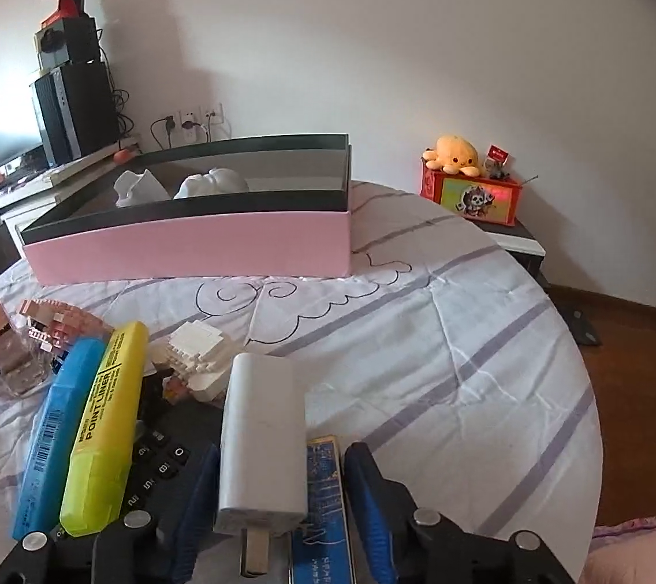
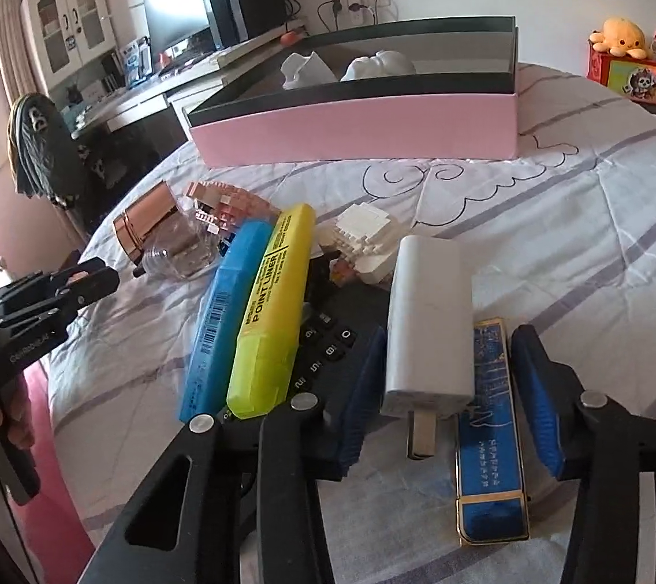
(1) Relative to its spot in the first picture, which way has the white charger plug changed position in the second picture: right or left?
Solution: Right.
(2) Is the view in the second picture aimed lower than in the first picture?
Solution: Yes.
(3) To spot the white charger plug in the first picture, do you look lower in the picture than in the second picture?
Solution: Yes.
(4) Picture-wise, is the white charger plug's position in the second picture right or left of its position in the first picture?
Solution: Right.
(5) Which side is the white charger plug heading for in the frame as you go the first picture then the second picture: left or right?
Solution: Right.
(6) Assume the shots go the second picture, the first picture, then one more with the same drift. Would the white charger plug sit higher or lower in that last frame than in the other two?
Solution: Lower.
